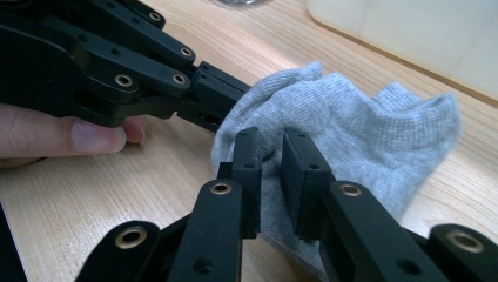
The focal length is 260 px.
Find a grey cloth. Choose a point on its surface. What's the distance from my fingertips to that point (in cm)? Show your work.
Where the fingertips would meet: at (268, 160), depth ≈ 11.2 cm
Grey cloth: at (384, 136), depth ≈ 8.7 cm
Forward = object depth - fingertip depth = 8.7 - 11.2 = -2.5 cm
Right of the fingertips ≈ 3.8 cm
Down from the fingertips ≈ -1.0 cm
Straight-line distance = √(forward² + right² + down²) = √((-2.5)² + 3.8² + (-1.0)²) = 4.7 cm
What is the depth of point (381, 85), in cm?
15.0
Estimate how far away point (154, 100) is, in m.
0.096
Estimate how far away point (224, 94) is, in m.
0.109
